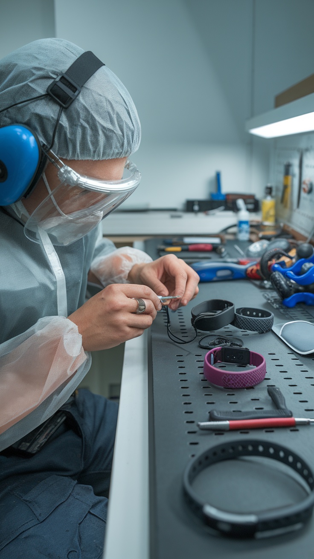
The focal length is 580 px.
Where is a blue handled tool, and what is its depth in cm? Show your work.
Position in the image: (220, 270)
Opposite edges: (195, 270), (256, 263)
Span in the image = √((256 − 195)² + (270 − 263)²) = 61 px
Actual span ≈ 13.2 cm
Distance = focal length × actual span ÷ span in the image = 580 × 13.2 ÷ 61 = 125.5 cm
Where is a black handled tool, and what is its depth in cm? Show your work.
Position in the image: (257, 412)
Opposite edges: (210, 419), (285, 403)
Span in the image = √((285 − 210)² + (419 − 403)²) = 77 px
Actual span ≈ 9.6 cm
Distance = focal length × actual span ÷ span in the image = 580 × 9.6 ÷ 77 = 72.3 cm
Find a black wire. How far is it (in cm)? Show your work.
Position in the image: (200, 345)
Opposite edges: (167, 327), (241, 347)
Span in the image = √((241 − 167)² + (347 − 327)²) = 77 px
Actual span ≈ 12.2 cm
Distance = focal length × actual span ÷ span in the image = 580 × 12.2 ÷ 77 = 91.9 cm
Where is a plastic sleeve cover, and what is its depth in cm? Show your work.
Position in the image: (117, 265)
Opposite edges: (94, 274), (145, 253)
Span in the image = √((145 − 94)² + (274 − 253)²) = 55 px
Actual span ≈ 11.9 cm
Distance = focal length × actual span ÷ span in the image = 580 × 11.9 ÷ 55 = 125.5 cm
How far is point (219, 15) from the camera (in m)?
1.84
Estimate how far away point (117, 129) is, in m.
0.88
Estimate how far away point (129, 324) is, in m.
0.89
